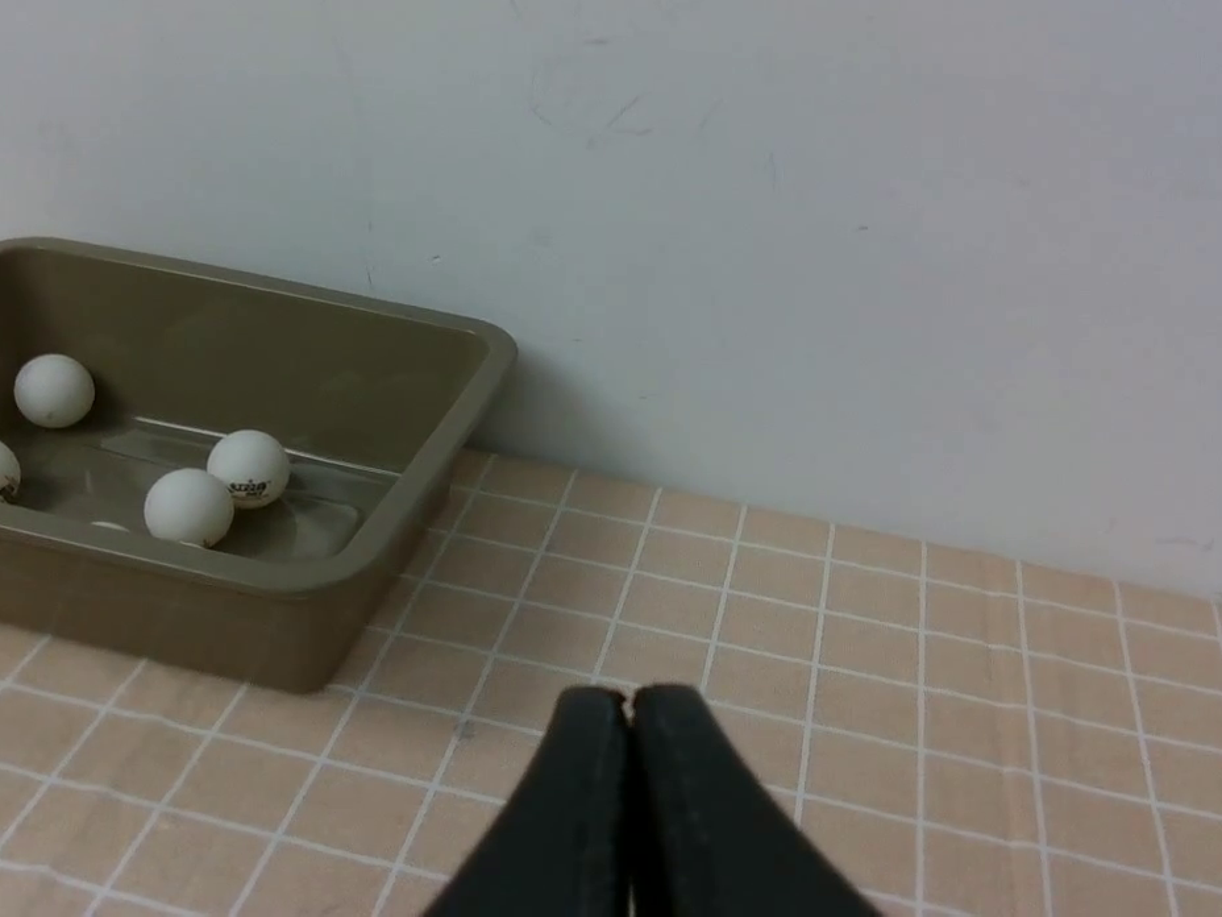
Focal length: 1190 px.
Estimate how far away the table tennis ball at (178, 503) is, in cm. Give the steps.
Actual size ≈ 4.0 cm
Edges: (146, 498), (233, 513)
Apparent size = √((233 − 146)² + (513 − 498)²) = 88 px
Depth = focal length × actual size / apparent size = 1190 × 4.0 / 88 = 54.1 cm
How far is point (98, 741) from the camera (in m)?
0.485
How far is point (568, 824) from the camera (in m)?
0.087
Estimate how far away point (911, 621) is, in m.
0.585
